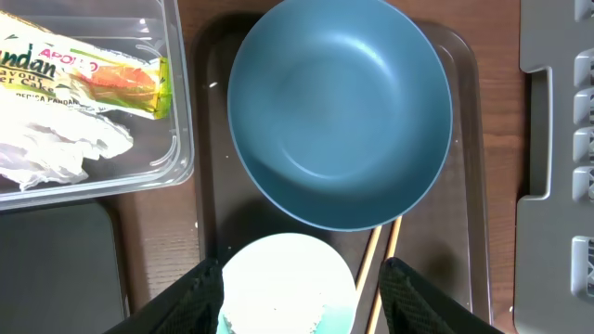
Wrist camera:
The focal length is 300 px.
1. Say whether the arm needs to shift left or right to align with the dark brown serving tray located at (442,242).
Right
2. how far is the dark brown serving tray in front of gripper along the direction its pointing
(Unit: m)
0.189 meters
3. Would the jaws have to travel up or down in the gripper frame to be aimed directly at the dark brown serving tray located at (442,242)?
Down
